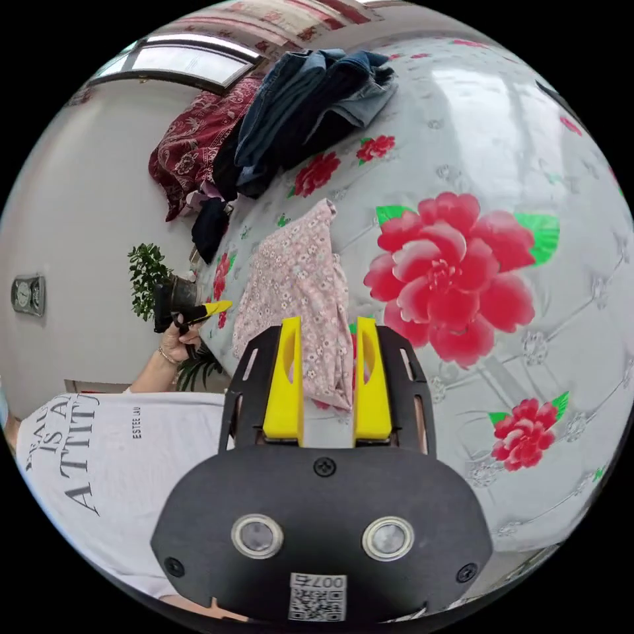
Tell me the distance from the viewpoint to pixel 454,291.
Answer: 0.164 m
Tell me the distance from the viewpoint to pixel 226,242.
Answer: 0.710 m
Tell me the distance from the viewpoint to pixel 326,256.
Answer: 0.218 m
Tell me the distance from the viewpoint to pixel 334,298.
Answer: 0.222 m
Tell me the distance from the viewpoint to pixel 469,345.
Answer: 0.150 m
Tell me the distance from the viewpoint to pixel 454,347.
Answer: 0.160 m
